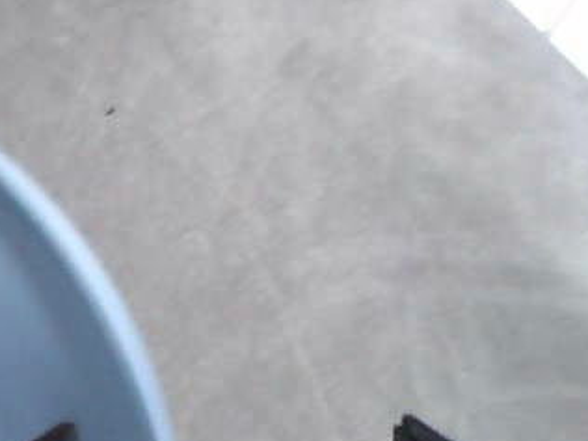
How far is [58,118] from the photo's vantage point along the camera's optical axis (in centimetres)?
42.8

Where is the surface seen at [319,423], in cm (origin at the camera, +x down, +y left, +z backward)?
(9.7, -1.2, -40.0)

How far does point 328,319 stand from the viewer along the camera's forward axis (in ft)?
1.434

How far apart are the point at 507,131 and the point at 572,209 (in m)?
0.068

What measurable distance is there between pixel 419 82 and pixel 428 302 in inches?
6.79

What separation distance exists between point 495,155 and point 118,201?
27.2 cm

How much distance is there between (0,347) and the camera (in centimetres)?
21.2

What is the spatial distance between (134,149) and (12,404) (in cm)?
24.2

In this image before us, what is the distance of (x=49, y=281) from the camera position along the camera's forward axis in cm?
20.0

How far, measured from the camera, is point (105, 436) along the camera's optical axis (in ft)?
0.650

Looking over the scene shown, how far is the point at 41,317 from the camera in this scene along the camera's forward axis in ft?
0.671

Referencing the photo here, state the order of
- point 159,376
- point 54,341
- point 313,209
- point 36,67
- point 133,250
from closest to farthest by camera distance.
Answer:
point 54,341 < point 159,376 < point 133,250 < point 36,67 < point 313,209

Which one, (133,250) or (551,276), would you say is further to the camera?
(551,276)

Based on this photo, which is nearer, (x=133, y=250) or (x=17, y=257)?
(x=17, y=257)

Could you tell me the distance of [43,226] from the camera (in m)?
0.193

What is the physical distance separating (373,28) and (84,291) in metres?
0.435

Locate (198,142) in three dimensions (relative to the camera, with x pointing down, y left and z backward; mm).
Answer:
(-43, 52, -462)

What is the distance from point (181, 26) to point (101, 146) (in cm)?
11.1

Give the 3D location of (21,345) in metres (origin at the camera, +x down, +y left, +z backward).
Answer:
(0.032, 0.069, -0.209)

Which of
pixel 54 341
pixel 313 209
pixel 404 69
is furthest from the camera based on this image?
pixel 404 69

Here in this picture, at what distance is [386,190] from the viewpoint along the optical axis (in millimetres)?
508

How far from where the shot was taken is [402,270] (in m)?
0.479

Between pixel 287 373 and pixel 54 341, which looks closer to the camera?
pixel 54 341
